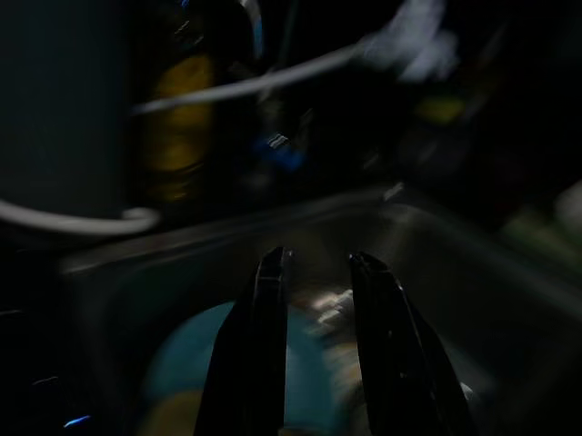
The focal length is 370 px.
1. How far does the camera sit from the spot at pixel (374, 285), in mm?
It's 88 millimetres away.
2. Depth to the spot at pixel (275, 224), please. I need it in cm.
Roughly 47.7 centimetres.
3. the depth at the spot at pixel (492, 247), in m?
Approximately 0.539 metres.
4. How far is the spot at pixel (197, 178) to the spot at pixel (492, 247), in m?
They're about 0.429 metres apart.
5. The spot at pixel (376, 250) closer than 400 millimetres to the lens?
No
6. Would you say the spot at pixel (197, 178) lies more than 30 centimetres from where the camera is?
Yes
